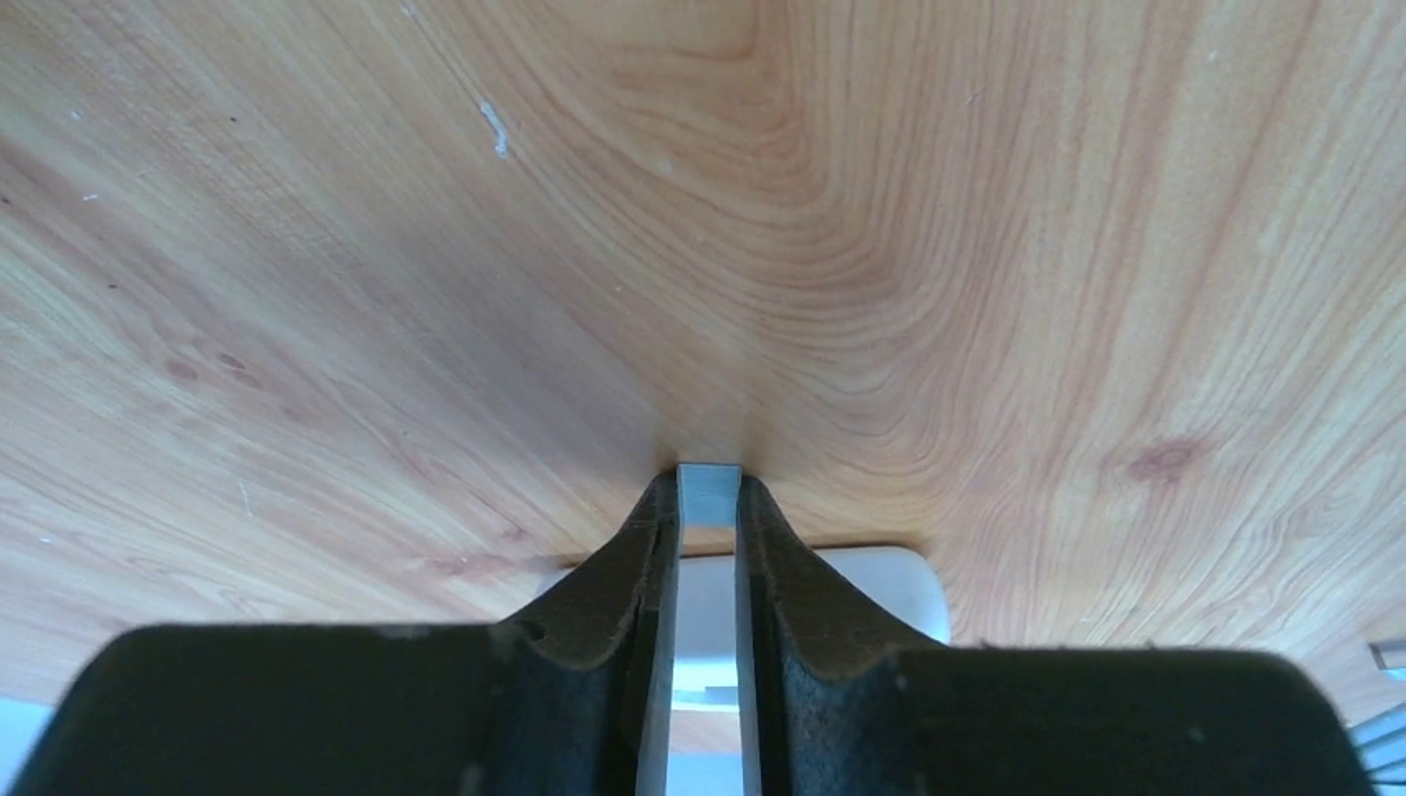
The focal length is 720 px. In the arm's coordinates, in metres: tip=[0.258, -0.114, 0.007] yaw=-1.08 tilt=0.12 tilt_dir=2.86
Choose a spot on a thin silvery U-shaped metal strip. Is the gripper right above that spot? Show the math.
Thin silvery U-shaped metal strip: at (707, 490)
Going straight down, the gripper lands at: (709, 485)
Offset right in the image ≈ -0.001 m
Offset up in the image ≈ 0.003 m
Image right, in the arm's axes = (cos(yaw), sin(yaw)) = (cos(-1.08), sin(-1.08)) = (0.471, -0.882)
Image up, in the arm's axes = (-sin(yaw), cos(yaw)) = (0.882, 0.471)
Move = offset right × image right + offset up × image up = -0.001 × (0.471, -0.882) + 0.003 × (0.882, 0.471) = (0.002, 0.002) m
Goal = tip + move = (0.258, -0.114) + (0.002, 0.002) = (0.260, -0.112) m
Distance to move = √(0.002² + 0.002²) = 0.003 m
Lined up (within 0.02 m)? 0.003 < 0.02, so yes
